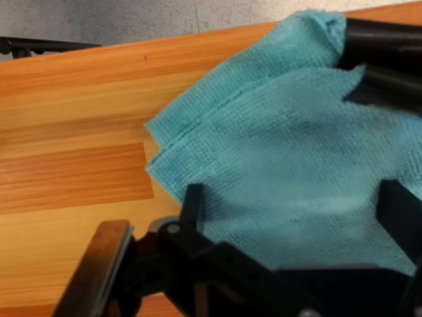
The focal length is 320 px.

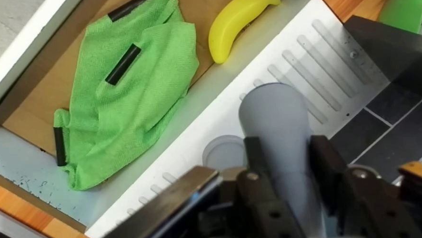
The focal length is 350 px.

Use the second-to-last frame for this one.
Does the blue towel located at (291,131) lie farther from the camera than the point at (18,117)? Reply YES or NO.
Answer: NO.
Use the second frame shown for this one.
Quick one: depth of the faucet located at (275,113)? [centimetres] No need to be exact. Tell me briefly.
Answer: That's 17 centimeters.
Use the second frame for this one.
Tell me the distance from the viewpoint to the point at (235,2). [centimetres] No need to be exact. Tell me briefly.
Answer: It's roughly 37 centimeters from the lens.
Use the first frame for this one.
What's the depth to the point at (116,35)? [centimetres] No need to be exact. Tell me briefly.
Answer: It's about 72 centimeters away.
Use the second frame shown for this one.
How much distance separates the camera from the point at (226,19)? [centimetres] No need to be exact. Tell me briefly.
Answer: Maybe 37 centimeters.
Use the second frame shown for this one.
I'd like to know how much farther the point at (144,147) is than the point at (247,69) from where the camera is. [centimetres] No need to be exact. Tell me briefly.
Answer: It's 5 centimeters deeper.
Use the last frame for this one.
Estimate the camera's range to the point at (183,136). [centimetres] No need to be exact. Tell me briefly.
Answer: 33 centimeters, roughly.
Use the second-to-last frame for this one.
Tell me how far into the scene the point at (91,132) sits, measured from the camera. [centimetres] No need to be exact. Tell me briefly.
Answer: The point at (91,132) sits about 17 centimeters away.
